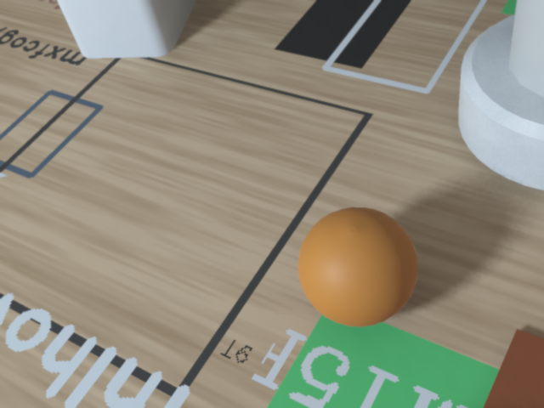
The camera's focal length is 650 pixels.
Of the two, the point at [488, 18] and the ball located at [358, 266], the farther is the point at [488, 18].
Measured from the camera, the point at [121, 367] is 0.247 m away.
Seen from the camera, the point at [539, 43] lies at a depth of 0.241 m.
